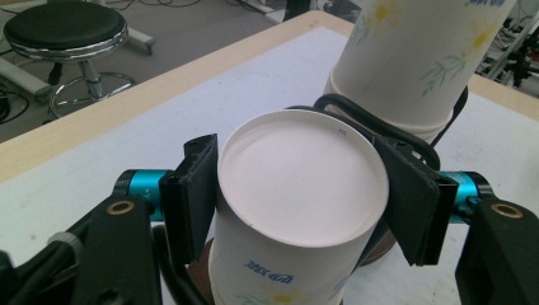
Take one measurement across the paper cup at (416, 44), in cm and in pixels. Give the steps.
Physical size ≈ 5.8 cm
Edge pixels: (359, 15), (472, 72)
Size in the image = sqrt((472 - 359)^2 + (72 - 15)^2) = 127 px
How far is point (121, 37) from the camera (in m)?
0.864
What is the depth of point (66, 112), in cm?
106.9
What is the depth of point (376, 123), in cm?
12.7
